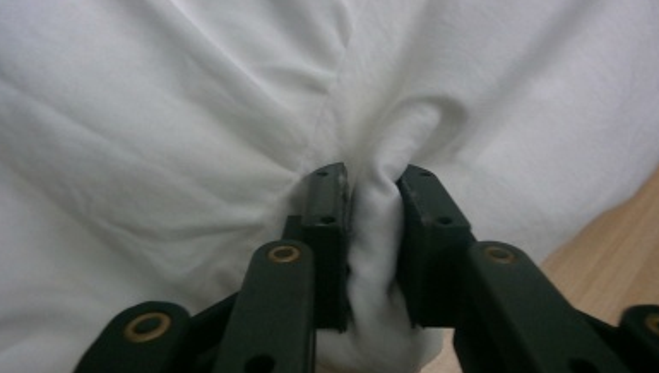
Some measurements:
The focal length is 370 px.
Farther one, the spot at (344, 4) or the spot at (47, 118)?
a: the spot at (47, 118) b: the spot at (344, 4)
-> b: the spot at (344, 4)
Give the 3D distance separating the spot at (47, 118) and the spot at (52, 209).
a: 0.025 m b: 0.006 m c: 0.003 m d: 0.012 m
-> a: 0.025 m
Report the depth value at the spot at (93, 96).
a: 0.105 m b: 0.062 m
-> a: 0.105 m
